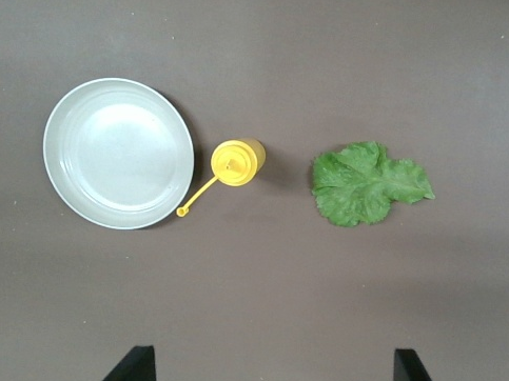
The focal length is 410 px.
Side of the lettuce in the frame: right.
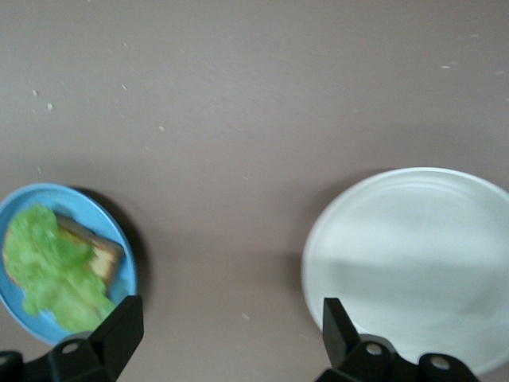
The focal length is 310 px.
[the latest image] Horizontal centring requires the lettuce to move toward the right.
